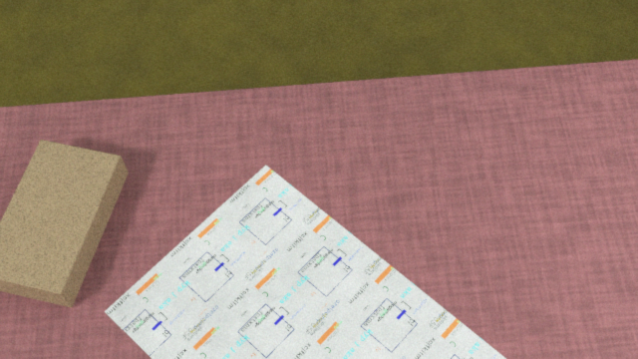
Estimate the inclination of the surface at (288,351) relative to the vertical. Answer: ~90°
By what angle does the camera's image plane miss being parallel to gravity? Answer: ~60°
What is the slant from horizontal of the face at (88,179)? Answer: ~0°
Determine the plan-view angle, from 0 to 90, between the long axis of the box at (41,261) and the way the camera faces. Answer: ~17°
